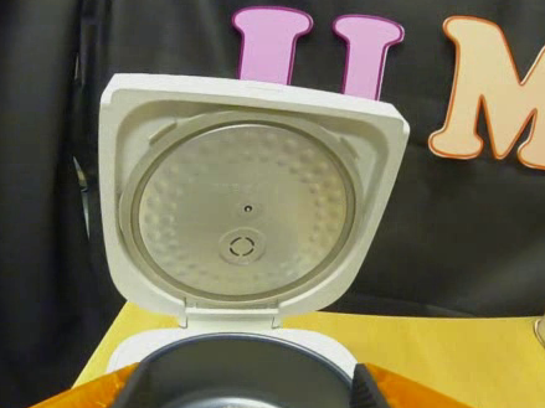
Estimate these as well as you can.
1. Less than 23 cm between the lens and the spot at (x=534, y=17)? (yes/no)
no
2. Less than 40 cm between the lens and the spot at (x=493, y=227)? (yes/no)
no
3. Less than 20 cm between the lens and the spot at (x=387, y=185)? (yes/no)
no
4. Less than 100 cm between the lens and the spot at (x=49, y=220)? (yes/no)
yes
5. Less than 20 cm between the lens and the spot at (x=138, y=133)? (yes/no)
no
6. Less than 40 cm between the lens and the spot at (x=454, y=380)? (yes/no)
no
